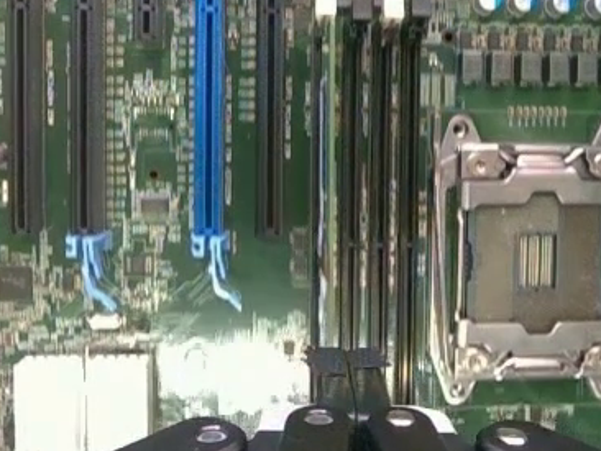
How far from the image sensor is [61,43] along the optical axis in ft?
0.712

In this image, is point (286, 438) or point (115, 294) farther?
point (115, 294)

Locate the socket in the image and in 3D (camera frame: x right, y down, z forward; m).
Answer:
(537, 258), at (0.085, 0.012, 0.230)

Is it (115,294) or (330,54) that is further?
(115,294)

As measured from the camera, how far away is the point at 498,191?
8.71 inches

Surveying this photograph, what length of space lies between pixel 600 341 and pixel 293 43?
15.3cm

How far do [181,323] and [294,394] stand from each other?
0.154 feet

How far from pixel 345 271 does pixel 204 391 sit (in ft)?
0.214

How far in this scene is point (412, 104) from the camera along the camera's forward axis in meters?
0.222

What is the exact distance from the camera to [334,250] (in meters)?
0.227

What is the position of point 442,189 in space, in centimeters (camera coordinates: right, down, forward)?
(5.0, -1.3, 22.6)

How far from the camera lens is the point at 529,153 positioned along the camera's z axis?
0.224 metres

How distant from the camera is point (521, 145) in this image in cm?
22.5

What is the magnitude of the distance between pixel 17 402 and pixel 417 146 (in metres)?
0.160

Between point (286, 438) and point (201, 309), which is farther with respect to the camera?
point (201, 309)

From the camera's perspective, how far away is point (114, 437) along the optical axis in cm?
22.5

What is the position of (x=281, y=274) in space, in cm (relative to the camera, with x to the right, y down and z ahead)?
(-0.6, 1.7, 23.0)

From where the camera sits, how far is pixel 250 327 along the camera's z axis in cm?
23.2
